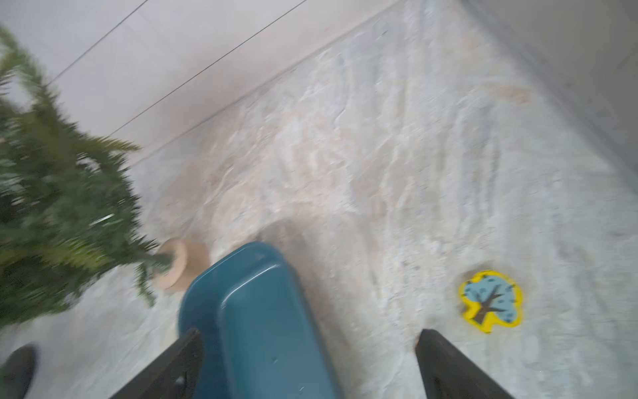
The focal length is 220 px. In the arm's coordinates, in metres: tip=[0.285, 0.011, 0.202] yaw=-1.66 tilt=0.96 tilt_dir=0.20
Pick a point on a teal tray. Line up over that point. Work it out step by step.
Teal tray: pixel (259, 311)
Going straight down, the gripper lands at: (373, 330)
Error right in the image ≈ -0.158 m
Error up in the image ≈ 0.020 m
Image right, in the arm's axes = (cos(yaw), sin(yaw)) = (cos(-1.66), sin(-1.66)) = (-0.089, -0.996)
Image up, in the arm's axes = (-sin(yaw), cos(yaw)) = (0.996, -0.089)
Move = error right × image right + error up × image up = -0.158 × (-0.089, -0.996) + 0.020 × (0.996, -0.089) = (0.034, 0.156) m
New position = tip + move = (0.285, 0.011) + (0.034, 0.156) = (0.319, 0.167) m
Length of the move = √(0.034² + 0.156²) = 0.160 m
Lined up already (within 0.02 m)? 0.160 ≥ 0.02, so no
